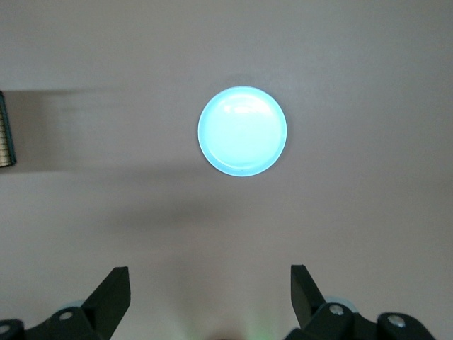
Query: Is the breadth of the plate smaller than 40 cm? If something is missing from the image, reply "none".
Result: Yes.
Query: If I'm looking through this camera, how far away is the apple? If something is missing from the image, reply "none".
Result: none
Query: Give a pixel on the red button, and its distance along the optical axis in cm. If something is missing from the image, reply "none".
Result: none
